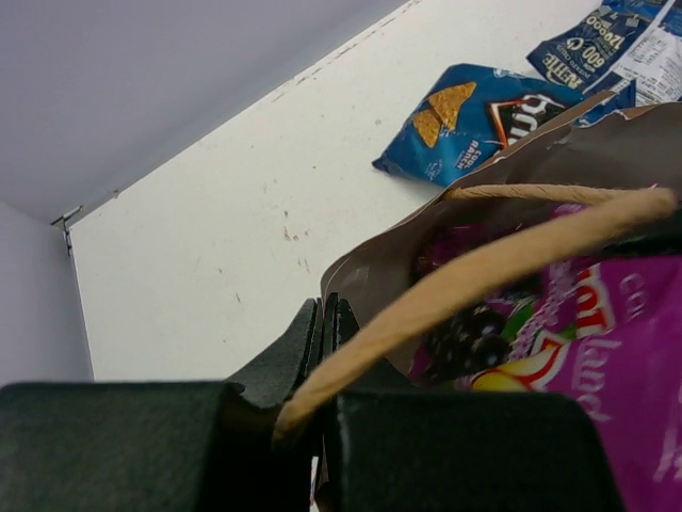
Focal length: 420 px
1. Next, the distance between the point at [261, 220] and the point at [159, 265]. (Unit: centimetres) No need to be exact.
15 centimetres
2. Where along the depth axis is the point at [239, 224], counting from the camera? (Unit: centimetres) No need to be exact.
53 centimetres
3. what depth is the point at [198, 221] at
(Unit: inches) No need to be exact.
22 inches
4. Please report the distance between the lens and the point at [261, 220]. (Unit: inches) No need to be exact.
21 inches
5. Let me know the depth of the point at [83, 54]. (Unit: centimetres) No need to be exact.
49 centimetres
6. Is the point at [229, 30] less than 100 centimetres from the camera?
yes
